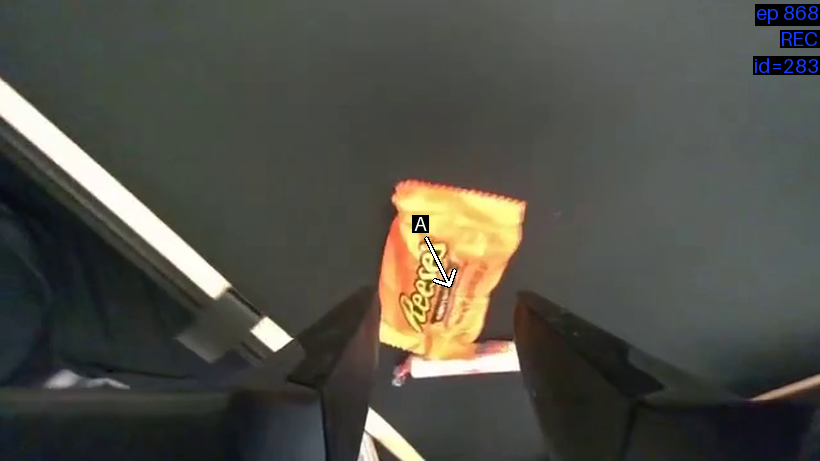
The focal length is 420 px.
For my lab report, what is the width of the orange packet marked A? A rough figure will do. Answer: 0.05m
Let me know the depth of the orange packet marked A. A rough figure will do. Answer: 0.18m
